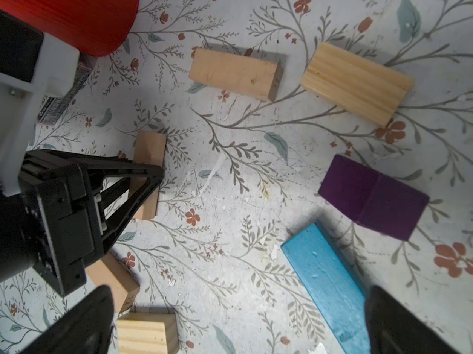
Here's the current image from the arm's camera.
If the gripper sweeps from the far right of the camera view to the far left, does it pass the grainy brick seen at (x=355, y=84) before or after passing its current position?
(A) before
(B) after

(A)

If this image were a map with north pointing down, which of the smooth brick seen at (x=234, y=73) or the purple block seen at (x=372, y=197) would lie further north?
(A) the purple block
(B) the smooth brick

(A)

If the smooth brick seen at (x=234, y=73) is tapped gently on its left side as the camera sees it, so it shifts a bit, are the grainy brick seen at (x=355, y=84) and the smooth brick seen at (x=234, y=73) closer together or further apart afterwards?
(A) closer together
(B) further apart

(A)

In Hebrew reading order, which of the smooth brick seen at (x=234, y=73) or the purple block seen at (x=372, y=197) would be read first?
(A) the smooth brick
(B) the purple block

(B)

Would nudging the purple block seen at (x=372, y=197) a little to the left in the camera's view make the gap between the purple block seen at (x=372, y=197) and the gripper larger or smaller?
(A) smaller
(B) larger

(A)

